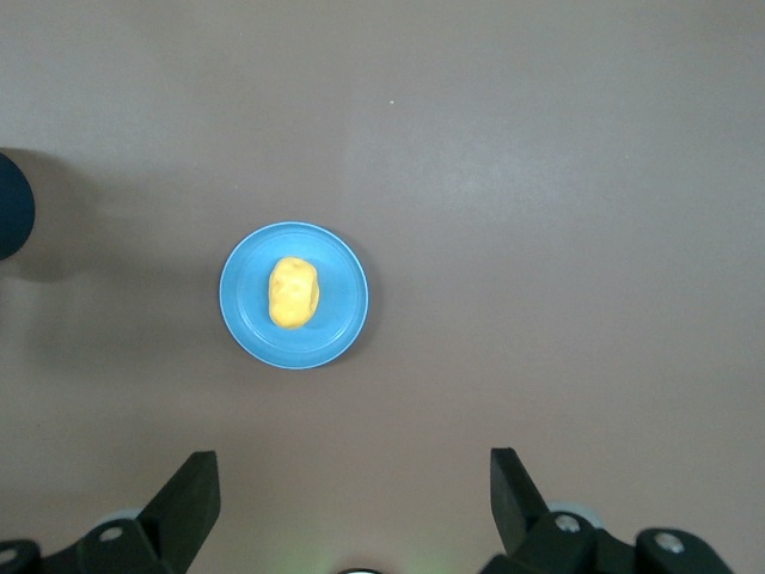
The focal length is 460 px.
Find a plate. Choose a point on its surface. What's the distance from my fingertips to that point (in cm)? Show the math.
Where the fingertips would meet: pixel (355, 457), depth ≈ 16.4 cm
Plate: pixel (325, 337), depth ≈ 64.1 cm
Ahead = object depth - fingertip depth = 64.1 - 16.4 = 47.7 cm
Right of the fingertips ≈ -7.2 cm
Down from the fingertips ≈ 0.8 cm
Total distance = sqrt(ahead^2 + right^2 + down^2) = sqrt(47.7^2 + (-7.2)^2 + 0.8^2) = 48.2 cm
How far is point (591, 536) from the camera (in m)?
0.100
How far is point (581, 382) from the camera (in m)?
0.654
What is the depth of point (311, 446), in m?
0.678
